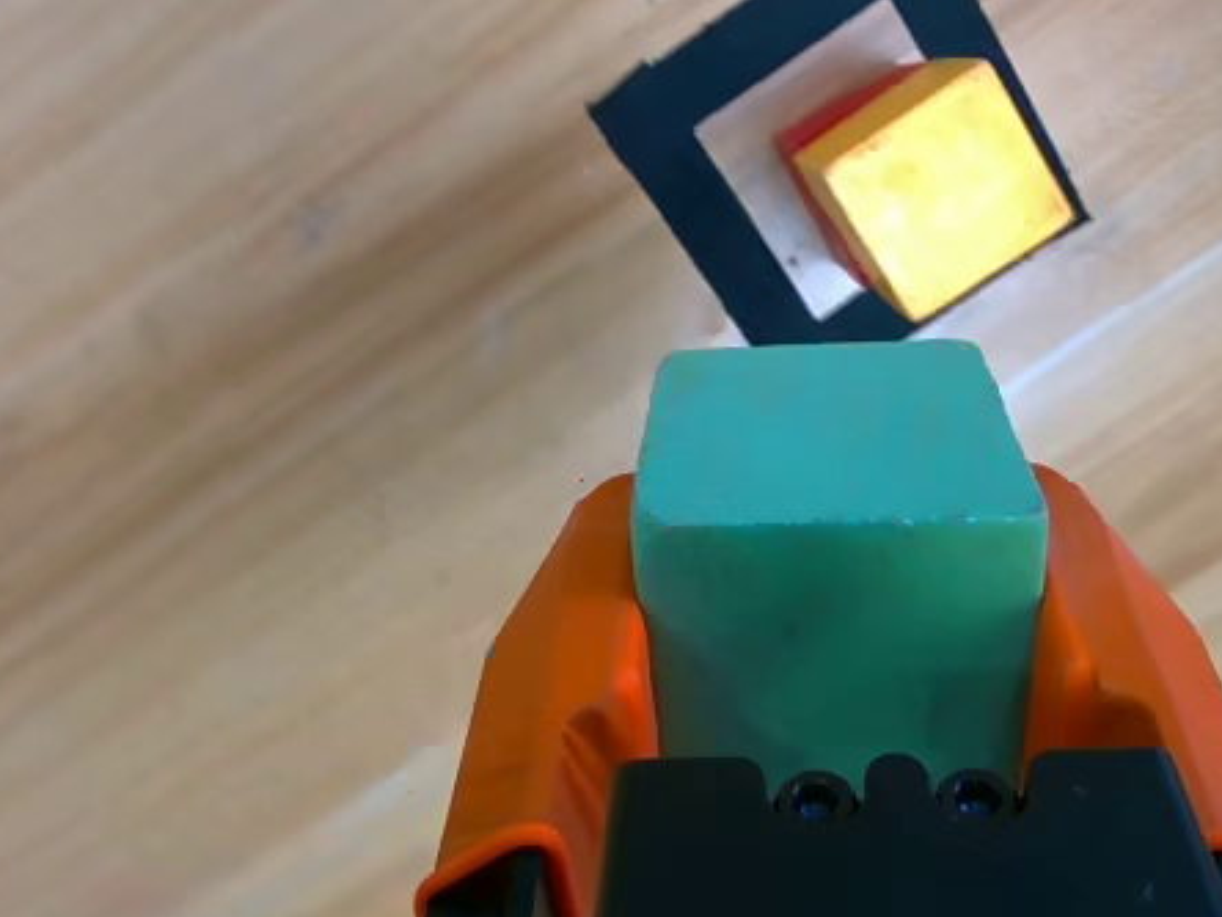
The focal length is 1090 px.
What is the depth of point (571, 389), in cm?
30.7
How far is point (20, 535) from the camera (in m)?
0.303
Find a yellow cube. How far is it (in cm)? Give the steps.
Position in the image: (934, 183)
Edge pixels: (845, 244), (1025, 126)
Apparent size = √((1025 - 845)² + (244 - 126)²) = 215 px
Real size ≈ 4.3 cm
Distance = focal length · real size / apparent size = 1090 · 4.3 / 215 = 21.8 cm
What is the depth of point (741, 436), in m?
0.116
